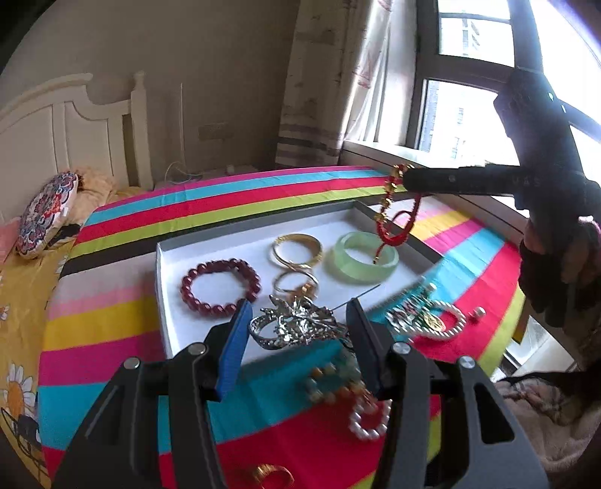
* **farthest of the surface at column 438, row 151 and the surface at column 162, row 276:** the surface at column 438, row 151
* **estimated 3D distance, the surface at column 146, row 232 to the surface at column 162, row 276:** 0.149 metres
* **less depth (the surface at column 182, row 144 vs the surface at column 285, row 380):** the surface at column 285, row 380
